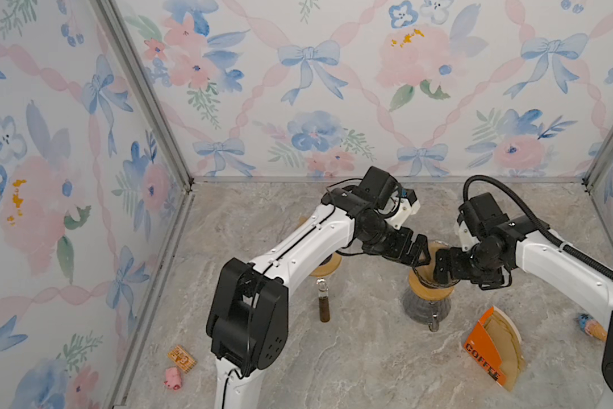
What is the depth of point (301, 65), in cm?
101.4
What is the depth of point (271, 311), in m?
0.516
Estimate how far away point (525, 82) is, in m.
1.055
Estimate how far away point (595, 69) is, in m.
1.030
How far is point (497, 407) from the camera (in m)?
0.848
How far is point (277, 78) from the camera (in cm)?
104.1
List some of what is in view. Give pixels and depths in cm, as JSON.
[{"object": "orange coffee filter pack", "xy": [496, 345], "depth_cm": 86.5}]
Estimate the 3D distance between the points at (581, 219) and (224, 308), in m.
0.997
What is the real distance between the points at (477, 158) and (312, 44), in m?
0.564
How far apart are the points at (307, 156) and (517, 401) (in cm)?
81.8
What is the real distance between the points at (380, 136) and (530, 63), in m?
0.414
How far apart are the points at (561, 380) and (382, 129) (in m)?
0.741
